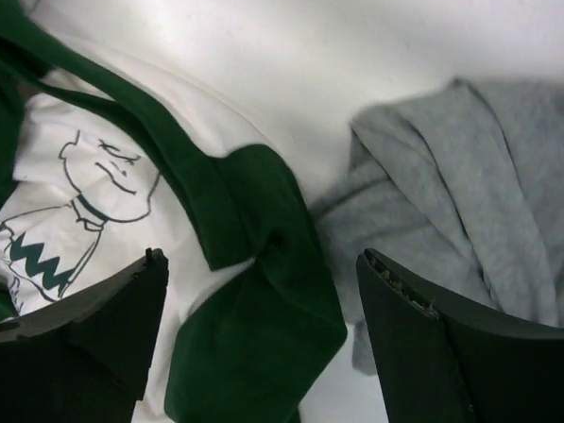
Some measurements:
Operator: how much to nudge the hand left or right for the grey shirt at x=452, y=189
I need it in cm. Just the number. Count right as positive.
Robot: 10.1
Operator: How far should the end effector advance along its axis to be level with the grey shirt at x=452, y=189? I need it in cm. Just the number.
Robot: 5.2
